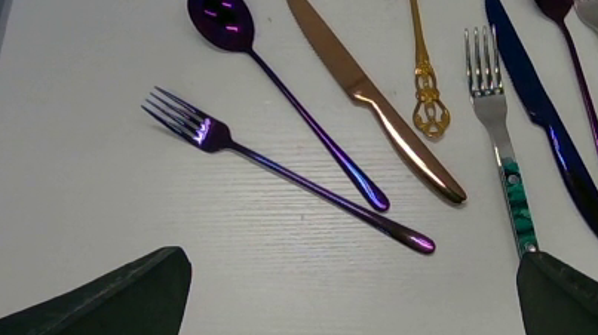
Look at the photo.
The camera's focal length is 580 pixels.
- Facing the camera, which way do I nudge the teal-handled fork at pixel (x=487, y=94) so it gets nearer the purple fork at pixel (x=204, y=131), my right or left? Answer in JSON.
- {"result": "right"}
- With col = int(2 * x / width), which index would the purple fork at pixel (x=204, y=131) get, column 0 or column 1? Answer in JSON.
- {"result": "column 0"}
